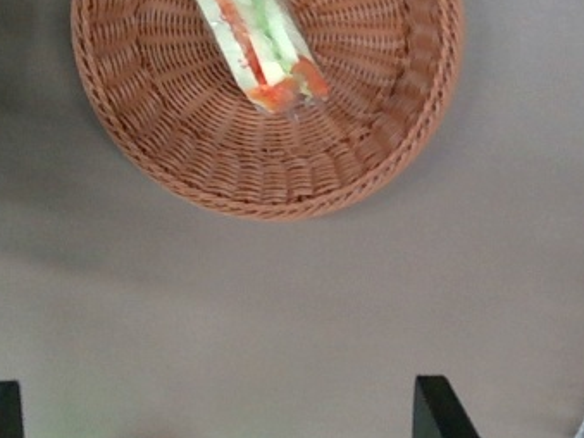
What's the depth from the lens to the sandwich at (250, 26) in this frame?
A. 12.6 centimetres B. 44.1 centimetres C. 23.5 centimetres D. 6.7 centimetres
B.

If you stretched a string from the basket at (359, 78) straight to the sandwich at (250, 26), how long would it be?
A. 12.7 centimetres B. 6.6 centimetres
A.

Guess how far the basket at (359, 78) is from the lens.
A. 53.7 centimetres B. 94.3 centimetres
A.

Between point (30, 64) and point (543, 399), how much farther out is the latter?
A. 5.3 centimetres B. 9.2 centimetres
B.

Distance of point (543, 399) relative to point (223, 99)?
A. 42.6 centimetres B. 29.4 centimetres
A.

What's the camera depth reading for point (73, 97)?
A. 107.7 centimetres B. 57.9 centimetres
B.

